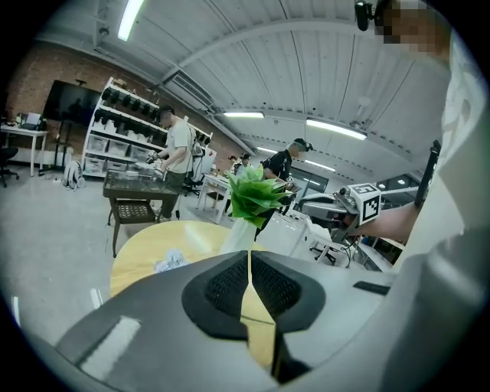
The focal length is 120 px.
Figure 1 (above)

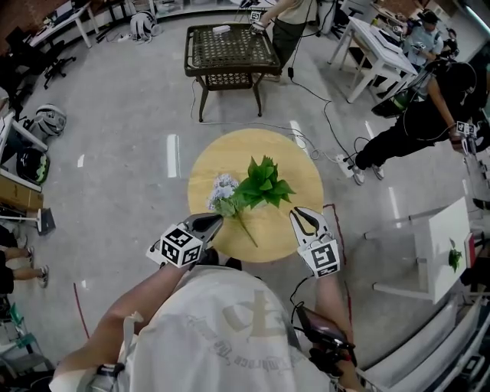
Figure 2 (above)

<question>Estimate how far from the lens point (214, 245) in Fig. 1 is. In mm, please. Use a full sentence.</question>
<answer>Point (214, 245) in Fig. 1 has a depth from the camera of 458 mm.</answer>
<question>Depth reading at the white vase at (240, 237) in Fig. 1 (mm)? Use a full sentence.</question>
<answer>From where the picture was taken, the white vase at (240, 237) in Fig. 1 is about 253 mm away.</answer>
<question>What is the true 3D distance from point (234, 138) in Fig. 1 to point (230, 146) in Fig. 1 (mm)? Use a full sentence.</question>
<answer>The 3D distance between point (234, 138) in Fig. 1 and point (230, 146) in Fig. 1 comes to 486 mm.</answer>
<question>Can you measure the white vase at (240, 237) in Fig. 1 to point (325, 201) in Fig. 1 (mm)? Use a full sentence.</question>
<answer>Taking depth into account, the white vase at (240, 237) in Fig. 1 and point (325, 201) in Fig. 1 are 240 mm apart.</answer>
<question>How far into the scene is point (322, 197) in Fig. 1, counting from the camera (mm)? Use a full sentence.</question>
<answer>Point (322, 197) in Fig. 1 has a depth from the camera of 275 mm.</answer>
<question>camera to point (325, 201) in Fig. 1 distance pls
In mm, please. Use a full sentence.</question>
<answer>Looking through the camera, point (325, 201) in Fig. 1 is about 274 mm away.</answer>
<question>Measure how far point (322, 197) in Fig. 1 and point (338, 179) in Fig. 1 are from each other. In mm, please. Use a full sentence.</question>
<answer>As the crow flies, point (322, 197) in Fig. 1 to point (338, 179) in Fig. 1 is 5785 mm.</answer>
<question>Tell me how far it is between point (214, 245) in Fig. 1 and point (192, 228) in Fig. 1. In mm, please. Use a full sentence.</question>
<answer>Measured in 3D, the distance from point (214, 245) in Fig. 1 to point (192, 228) in Fig. 1 is 146 mm.</answer>
